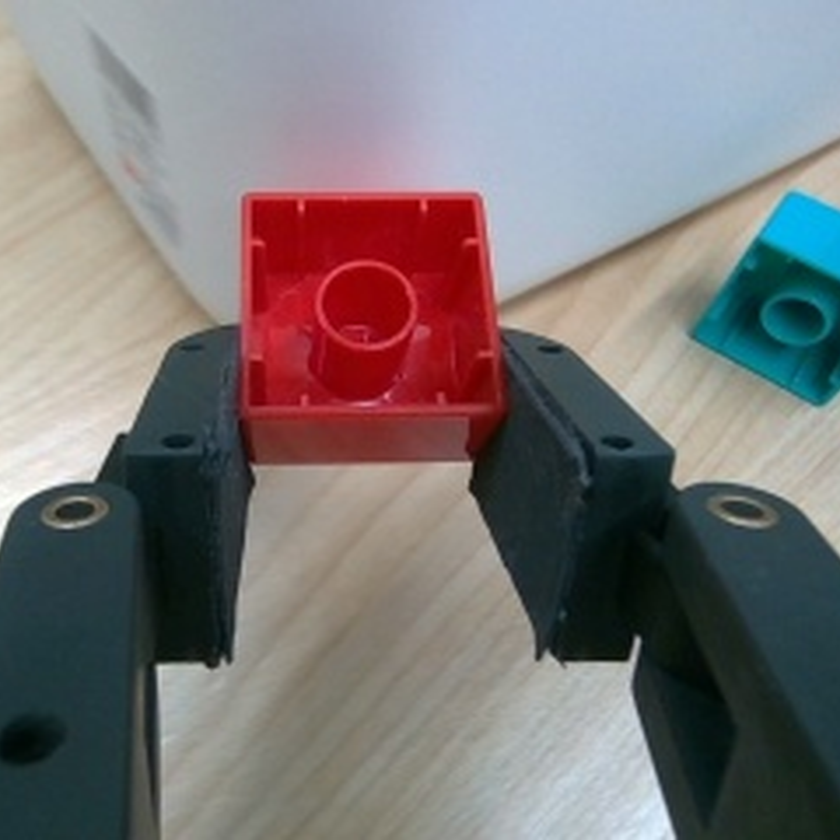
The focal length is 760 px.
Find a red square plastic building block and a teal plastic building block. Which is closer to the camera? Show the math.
Red square plastic building block: at (372, 372), depth ≈ 10.4 cm
Teal plastic building block: at (831, 285), depth ≈ 15.2 cm
Depths: 10.4 < 15.2
Closer: red square plastic building block
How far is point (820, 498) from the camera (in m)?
0.153
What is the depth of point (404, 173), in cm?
10.3
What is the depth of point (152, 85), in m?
0.115
